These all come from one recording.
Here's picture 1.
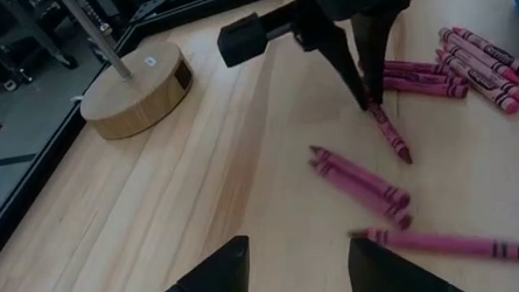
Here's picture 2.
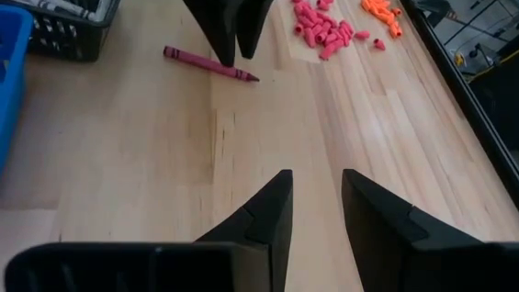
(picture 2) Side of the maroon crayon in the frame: left.
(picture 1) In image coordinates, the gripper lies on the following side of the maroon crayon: left.
